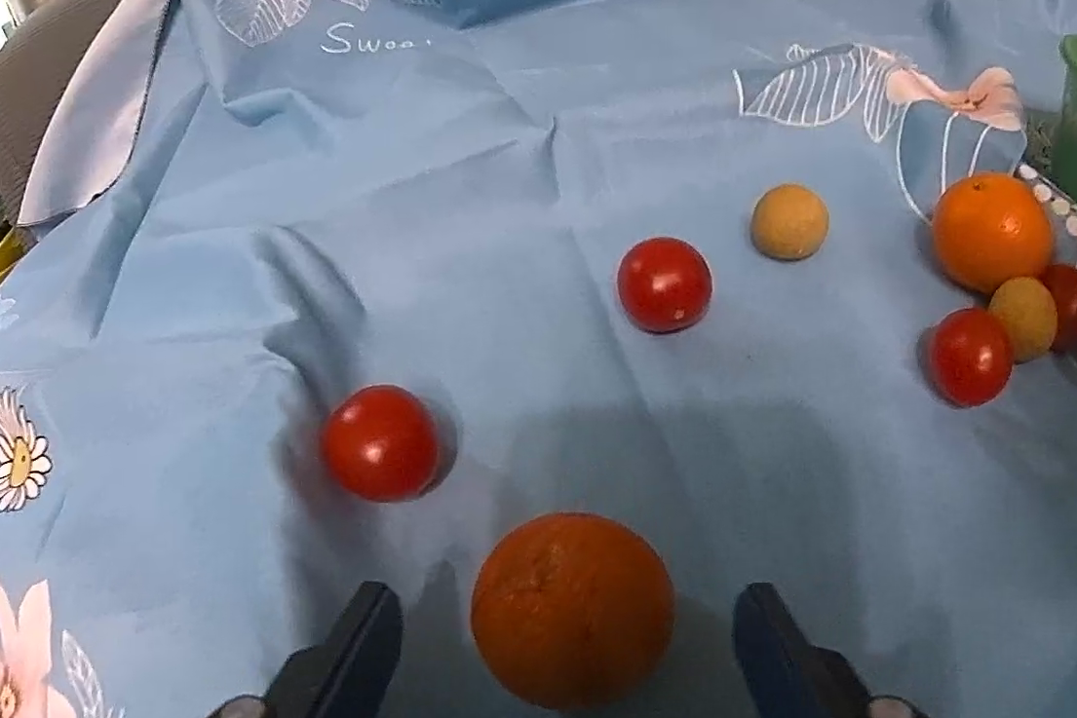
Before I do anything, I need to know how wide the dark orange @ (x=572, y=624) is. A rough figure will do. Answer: 4 cm
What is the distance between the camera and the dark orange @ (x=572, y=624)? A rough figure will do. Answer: It's about 10 cm away.
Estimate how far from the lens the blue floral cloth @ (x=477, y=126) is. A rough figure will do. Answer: Somewhere near 21 cm.
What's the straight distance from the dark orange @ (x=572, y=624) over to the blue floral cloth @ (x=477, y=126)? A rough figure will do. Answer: Around 19 cm, point to point.
